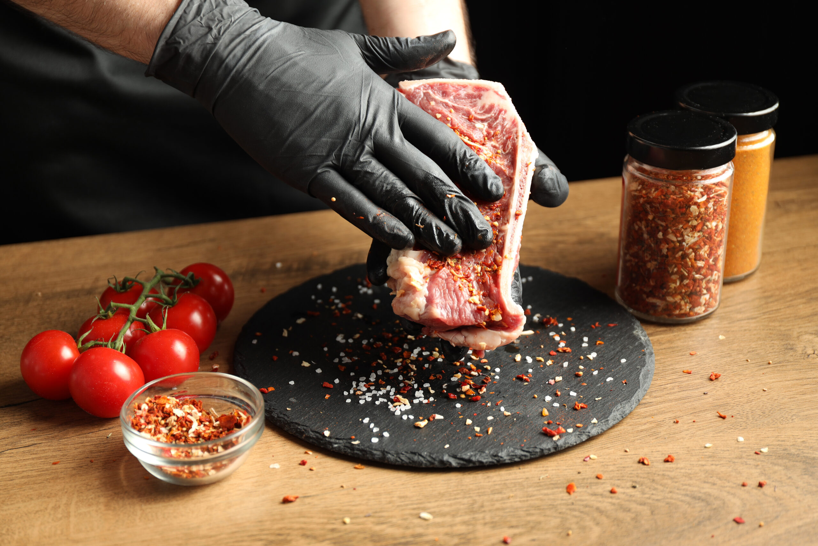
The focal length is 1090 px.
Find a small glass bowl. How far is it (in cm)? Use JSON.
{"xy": [206, 452], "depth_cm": 59.2}
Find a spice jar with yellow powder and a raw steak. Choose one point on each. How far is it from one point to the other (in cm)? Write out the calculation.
Spice jar with yellow powder: pixel (746, 161), depth ~ 73.3 cm
Raw steak: pixel (470, 273), depth ~ 65.0 cm
Gap in the image plane ~ 20.6 cm
Depth gap = 73.3 - 65.0 = 8.3 cm
Straight-line distance = sqrt(gap in the image plane**2 + depth gap**2) = sqrt(20.6**2 + 8.3**2) = 22.2 cm
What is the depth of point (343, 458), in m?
0.619
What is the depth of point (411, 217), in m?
0.648
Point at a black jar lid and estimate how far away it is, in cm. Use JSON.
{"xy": [681, 140], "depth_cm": 67.7}
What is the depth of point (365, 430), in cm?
62.7
